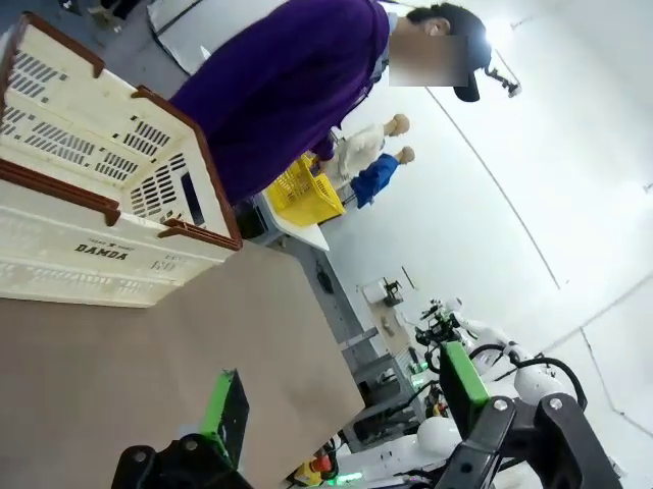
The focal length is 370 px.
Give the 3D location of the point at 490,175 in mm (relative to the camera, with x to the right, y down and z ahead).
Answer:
(1742, -795, 3498)

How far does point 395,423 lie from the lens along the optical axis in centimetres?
232.0

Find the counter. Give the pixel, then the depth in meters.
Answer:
(154, 367), 0.485 meters

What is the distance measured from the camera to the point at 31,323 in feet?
1.102

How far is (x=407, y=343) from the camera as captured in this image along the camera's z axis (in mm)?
2557

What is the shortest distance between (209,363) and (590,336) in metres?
3.949

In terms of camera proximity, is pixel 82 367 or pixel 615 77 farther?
pixel 615 77

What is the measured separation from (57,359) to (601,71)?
4820 millimetres

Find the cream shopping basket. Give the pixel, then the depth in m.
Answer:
[92,256], 0.340 m

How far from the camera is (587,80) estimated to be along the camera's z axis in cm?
302.1

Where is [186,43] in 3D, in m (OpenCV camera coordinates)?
(-1.021, -1.587, 2.366)

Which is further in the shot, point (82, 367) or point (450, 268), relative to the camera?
point (450, 268)

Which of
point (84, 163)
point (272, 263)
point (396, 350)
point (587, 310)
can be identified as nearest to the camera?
point (84, 163)

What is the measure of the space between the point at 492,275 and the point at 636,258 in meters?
1.702

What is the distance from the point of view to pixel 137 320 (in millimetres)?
505

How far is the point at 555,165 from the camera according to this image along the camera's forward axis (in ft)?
10.676

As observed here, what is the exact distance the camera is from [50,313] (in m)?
0.369

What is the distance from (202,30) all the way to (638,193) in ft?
14.527

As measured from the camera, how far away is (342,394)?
98.2 centimetres
